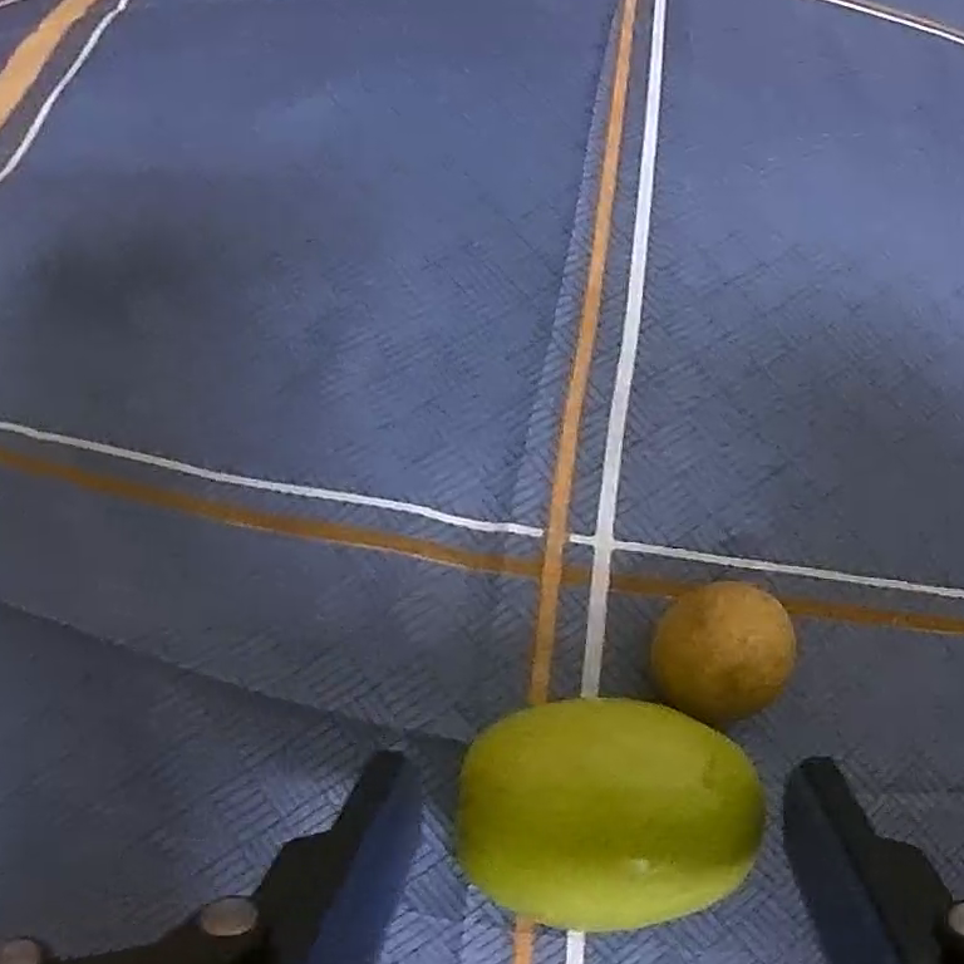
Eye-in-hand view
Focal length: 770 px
Q1. Quick check: is the green fruit seen at <599, 816> more than 62 mm wide?
1: Yes 2: No
A1. 2

Q2. which way should the small round brown fruit seen at <724, 645> move sideways to be horizontally centered in the image? select one please.
1: left 2: right
A2. 1

Q3. Image-space vertical direction of the small round brown fruit seen at <724, 645> relative to the green fruit seen at <599, 816>: up or down?
1: up 2: down
A3. 1

